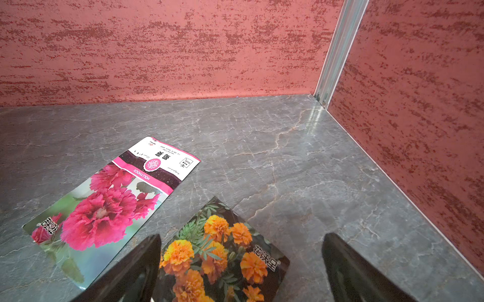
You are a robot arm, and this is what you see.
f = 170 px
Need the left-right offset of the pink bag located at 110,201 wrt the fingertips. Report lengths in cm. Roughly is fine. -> left 16
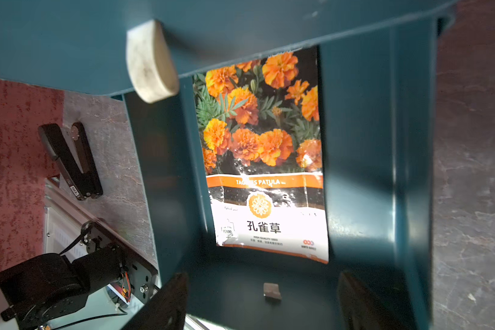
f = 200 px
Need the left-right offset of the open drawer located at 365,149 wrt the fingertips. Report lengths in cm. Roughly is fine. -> right 7
